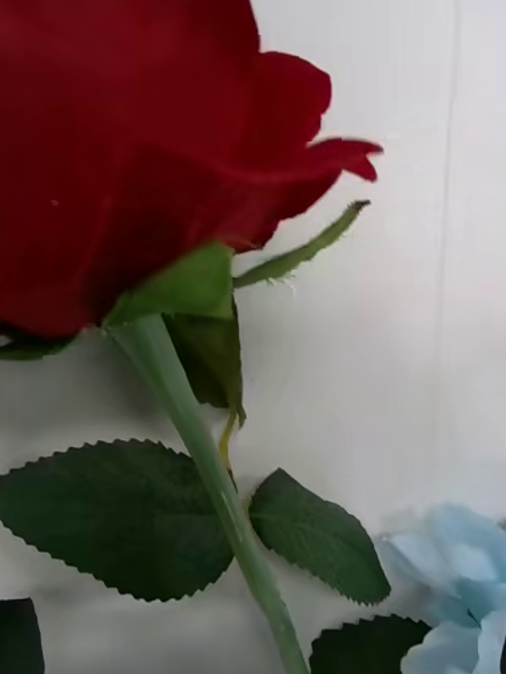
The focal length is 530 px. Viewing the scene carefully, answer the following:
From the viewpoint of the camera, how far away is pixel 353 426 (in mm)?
157

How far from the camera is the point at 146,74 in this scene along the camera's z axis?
5.3cm

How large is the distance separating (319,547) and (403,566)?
0.104 feet

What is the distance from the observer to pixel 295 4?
0.142 metres

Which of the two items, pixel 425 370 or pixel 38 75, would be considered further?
pixel 425 370

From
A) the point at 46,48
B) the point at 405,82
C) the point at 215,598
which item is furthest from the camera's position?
the point at 405,82

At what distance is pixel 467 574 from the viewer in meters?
0.130

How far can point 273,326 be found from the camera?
14.3 cm

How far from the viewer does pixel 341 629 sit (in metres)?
0.156

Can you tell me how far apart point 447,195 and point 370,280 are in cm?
4.3

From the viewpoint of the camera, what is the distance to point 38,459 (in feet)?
0.386

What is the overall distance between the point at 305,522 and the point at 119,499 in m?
0.054

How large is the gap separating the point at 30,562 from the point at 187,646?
49 mm

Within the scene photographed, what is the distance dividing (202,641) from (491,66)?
0.202 meters

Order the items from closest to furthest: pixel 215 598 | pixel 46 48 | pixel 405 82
pixel 46 48
pixel 215 598
pixel 405 82

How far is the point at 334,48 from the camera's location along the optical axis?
0.486 feet

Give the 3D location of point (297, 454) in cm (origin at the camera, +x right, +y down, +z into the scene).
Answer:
(1.3, 3.4, 14.8)

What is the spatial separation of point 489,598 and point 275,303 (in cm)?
9.2

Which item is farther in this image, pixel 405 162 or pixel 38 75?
pixel 405 162

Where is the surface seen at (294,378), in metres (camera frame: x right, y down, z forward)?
(0.012, 0.012, 0.147)

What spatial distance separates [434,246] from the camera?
0.168 meters

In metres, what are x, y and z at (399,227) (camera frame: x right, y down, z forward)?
(0.045, -0.034, 0.161)

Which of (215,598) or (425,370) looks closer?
(215,598)
